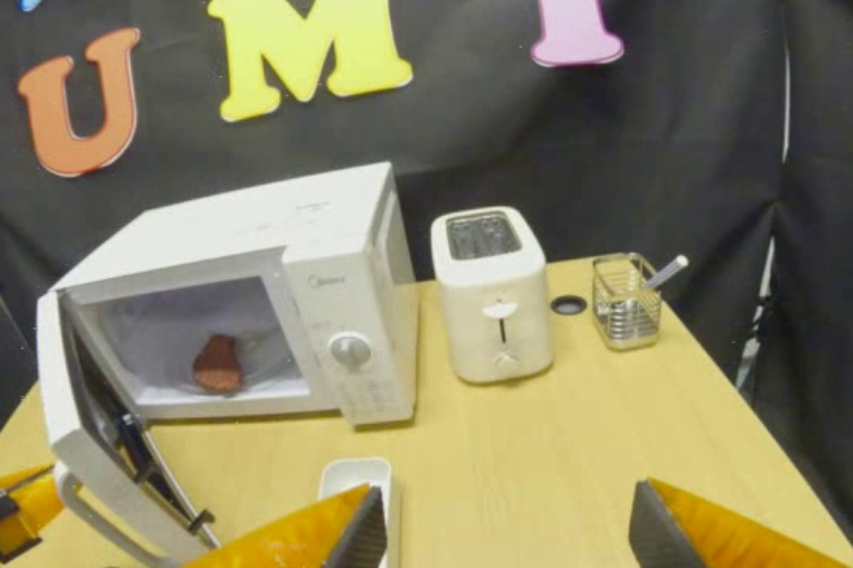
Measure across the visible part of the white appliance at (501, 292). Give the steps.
True span ≈ 11.5 cm
Opposite edges: (442, 302), (546, 285)
Span in pixels = √((546 - 442)² + (302 - 285)²) = 105 px
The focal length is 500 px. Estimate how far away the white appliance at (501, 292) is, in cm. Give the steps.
Distance = focal length · true span / span in pixels = 500 · 11.5 / 105 = 54.8 cm
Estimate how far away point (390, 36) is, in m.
0.741
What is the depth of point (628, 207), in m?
0.912
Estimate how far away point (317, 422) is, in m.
0.550
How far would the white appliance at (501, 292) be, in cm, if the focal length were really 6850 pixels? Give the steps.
Distance = focal length · true span / span in pixels = 6850 · 11.5 / 105 = 750.2 cm
